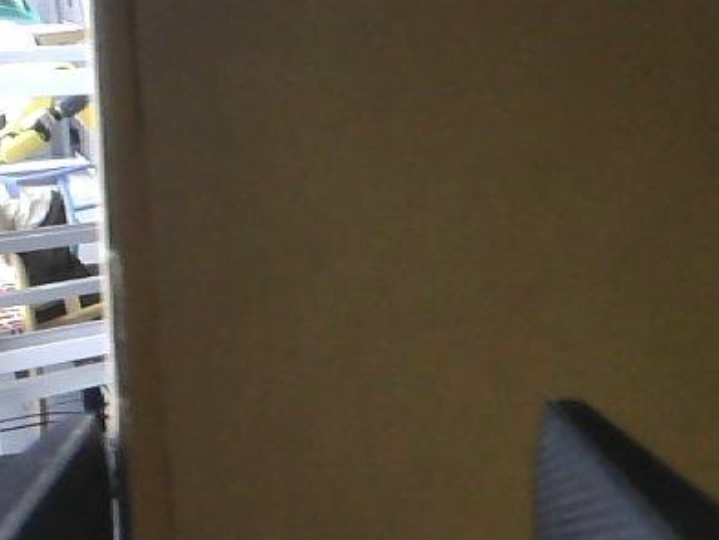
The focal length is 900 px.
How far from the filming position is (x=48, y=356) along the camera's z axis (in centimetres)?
224.9

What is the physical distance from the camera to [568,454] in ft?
0.350

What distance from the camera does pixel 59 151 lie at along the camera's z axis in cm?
365.0

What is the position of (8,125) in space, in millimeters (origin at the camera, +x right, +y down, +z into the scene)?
(-1373, -566, 3470)

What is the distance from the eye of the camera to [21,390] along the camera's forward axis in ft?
7.574

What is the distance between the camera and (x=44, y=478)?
97 mm

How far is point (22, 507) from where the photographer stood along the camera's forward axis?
91 millimetres

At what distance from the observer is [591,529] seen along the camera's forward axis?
10.1 cm

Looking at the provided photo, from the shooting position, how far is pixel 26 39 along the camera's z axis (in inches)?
136.00

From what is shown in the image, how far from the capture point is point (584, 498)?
0.102 metres

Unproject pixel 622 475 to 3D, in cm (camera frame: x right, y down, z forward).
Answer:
(2.7, 2.1, 9.7)
